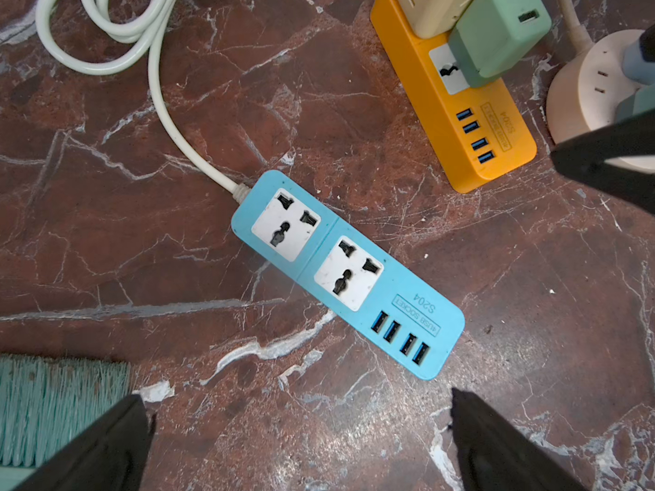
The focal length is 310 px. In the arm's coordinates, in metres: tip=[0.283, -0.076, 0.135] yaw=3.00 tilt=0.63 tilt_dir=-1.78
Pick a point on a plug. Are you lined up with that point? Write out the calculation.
Plug: at (504, 23)
Where the gripper would land if it went straight down: (289, 342)
Error right in the image ≈ 0.119 m
Error up in the image ≈ 0.172 m
Image right, in the arm's axes = (cos(yaw), sin(yaw)) = (cos(3.00), sin(3.00)) = (-0.990, 0.141)
Image up, in the arm's axes = (-sin(yaw), cos(yaw)) = (-0.141, -0.990)
Move = error right · image right + error up · image up = 0.119 · (-0.990, 0.141) + 0.172 · (-0.141, -0.990) = (-0.142, -0.154) m
Goal = tip + move = (0.283, -0.076) + (-0.142, -0.154) = (0.141, -0.230) m
Distance to move = √((-0.142)² + (-0.154)²) = 0.209 m
Lined up (within 0.02 m)? 0.209 ≥ 0.02, so no
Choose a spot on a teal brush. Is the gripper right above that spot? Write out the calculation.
Teal brush: at (10, 405)
Where the gripper would land if it went straight down: (289, 342)
Error right in the image ≈ -0.179 m
Error up in the image ≈ -0.035 m
Image right, in the arm's axes = (cos(yaw), sin(yaw)) = (cos(3.00), sin(3.00)) = (-0.990, 0.141)
Image up, in the arm's axes = (-sin(yaw), cos(yaw)) = (-0.141, -0.990)
Move = error right · image right + error up · image up = -0.179 · (-0.990, 0.141) + (-0.035) · (-0.141, -0.990) = (0.182, 0.009) m
Goal = tip + move = (0.283, -0.076) + (0.182, 0.009) = (0.465, -0.067) m
Distance to move = √(0.182² + 0.009²) = 0.182 m
Lined up (within 0.02 m)? 0.182 ≥ 0.02, so no
